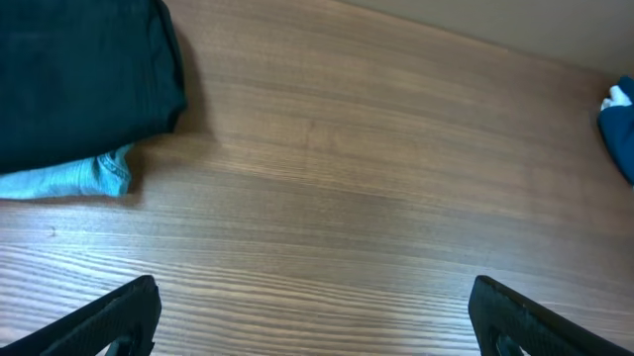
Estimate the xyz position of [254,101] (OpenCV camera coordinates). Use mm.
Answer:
(-91, -110, 456)

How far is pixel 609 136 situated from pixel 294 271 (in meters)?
0.648

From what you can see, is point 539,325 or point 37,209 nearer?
point 539,325

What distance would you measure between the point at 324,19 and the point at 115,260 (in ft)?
1.596

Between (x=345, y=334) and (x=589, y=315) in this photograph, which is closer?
(x=345, y=334)

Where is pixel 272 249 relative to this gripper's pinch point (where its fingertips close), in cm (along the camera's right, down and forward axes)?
(-5.2, 4.9, 28.0)

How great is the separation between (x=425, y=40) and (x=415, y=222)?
14.69 inches

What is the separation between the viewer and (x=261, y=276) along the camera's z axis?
1.180 ft

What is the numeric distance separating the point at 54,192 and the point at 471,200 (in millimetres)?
519

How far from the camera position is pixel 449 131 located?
524mm

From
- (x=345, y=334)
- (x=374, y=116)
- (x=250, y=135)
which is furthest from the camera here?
(x=374, y=116)

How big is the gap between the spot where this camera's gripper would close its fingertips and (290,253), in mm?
290

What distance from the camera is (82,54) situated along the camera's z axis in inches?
13.21

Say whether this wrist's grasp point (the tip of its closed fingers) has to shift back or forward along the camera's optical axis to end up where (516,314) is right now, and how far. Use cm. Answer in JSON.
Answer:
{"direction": "back", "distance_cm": 2.1}

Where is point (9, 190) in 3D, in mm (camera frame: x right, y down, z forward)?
(-311, 12, 320)

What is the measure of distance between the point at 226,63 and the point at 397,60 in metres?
0.293

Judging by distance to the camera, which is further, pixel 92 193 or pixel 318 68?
pixel 318 68

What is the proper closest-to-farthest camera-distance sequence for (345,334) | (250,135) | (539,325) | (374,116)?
(539,325)
(345,334)
(250,135)
(374,116)

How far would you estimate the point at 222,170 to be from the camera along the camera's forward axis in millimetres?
401

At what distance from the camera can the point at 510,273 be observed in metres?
0.440

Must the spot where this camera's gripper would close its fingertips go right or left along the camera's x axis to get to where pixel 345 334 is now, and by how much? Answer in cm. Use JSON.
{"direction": "right", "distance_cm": 3.1}

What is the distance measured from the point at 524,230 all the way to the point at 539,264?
0.050m

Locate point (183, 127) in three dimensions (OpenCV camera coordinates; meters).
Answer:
(-0.173, -0.067, 0.413)

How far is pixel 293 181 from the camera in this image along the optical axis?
0.418m

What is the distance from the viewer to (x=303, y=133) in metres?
0.453

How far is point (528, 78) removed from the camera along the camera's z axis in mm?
639

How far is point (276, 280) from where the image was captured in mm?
362
